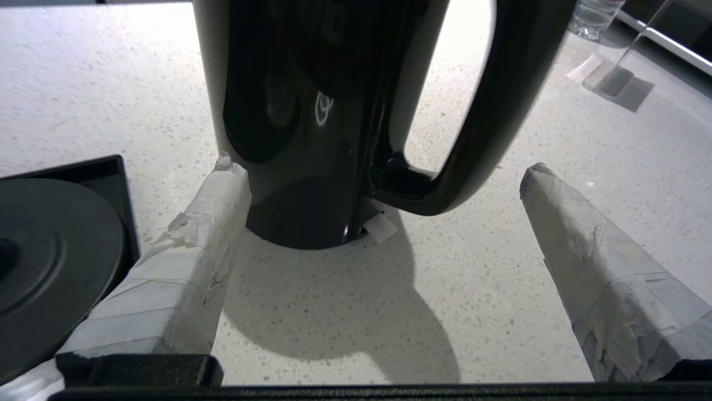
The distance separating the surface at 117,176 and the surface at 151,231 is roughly 5.9 centimeters.
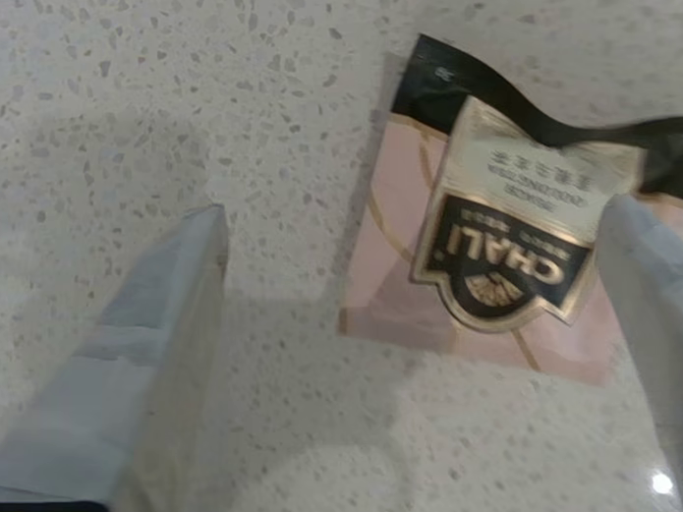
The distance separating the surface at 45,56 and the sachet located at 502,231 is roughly 15.3 centimeters.
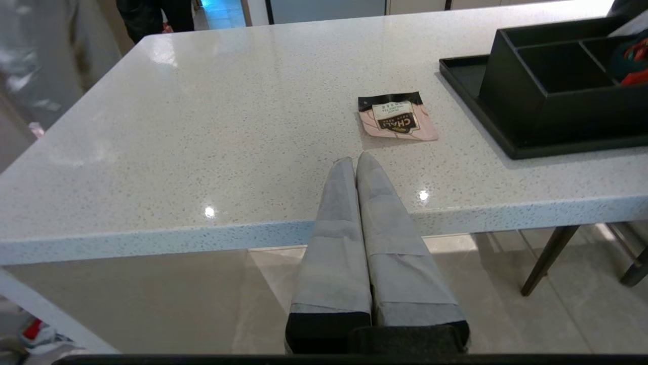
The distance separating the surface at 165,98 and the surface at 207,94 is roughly 6.5 centimeters.
